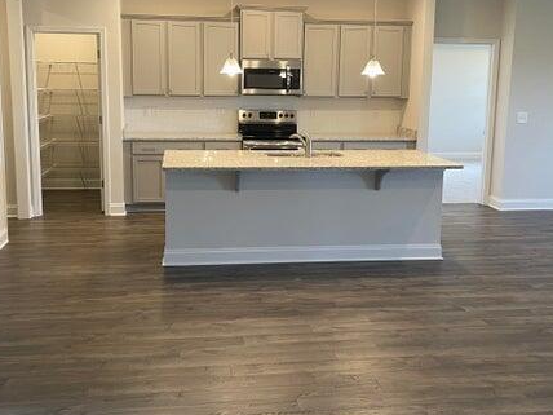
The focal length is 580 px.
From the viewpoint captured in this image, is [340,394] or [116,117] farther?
[116,117]

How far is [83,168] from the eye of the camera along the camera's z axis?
8035mm

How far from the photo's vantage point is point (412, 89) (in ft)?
23.0

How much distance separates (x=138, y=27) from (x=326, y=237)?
340 centimetres

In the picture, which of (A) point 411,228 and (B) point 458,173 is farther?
(B) point 458,173

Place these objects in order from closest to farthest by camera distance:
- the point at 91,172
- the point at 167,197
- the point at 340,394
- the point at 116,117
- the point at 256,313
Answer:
1. the point at 340,394
2. the point at 256,313
3. the point at 167,197
4. the point at 116,117
5. the point at 91,172

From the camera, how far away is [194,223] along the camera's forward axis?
4.75m

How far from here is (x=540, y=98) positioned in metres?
6.98

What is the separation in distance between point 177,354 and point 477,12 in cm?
570

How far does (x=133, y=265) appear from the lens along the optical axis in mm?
4782

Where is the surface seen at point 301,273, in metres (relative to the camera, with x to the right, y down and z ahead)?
(0.20, 0.53, 4.68)

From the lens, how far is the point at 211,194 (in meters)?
4.72

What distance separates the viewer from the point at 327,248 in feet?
16.3

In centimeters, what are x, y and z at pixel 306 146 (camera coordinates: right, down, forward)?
(26, -53, 501)

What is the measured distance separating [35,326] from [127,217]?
9.70 ft

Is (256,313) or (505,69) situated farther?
(505,69)

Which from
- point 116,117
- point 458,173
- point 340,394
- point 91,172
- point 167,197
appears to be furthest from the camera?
point 458,173

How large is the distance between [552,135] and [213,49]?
4.21 metres

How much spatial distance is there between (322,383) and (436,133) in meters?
9.05

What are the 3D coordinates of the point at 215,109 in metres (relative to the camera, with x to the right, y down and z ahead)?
(-0.76, -1.22, 7.07)

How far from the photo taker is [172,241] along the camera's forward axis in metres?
4.76

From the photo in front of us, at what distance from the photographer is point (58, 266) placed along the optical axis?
4.71m

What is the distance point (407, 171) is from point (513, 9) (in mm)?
3203
